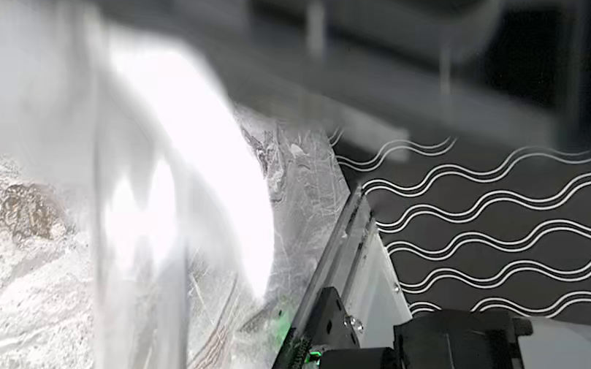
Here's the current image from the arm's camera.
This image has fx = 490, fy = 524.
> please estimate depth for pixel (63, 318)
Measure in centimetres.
22.1 cm
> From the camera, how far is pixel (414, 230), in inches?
27.3 in
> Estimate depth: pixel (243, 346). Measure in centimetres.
36.0 cm
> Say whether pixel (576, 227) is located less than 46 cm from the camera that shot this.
no
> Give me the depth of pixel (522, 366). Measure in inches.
13.9 in
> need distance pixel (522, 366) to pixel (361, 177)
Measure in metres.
0.354 m
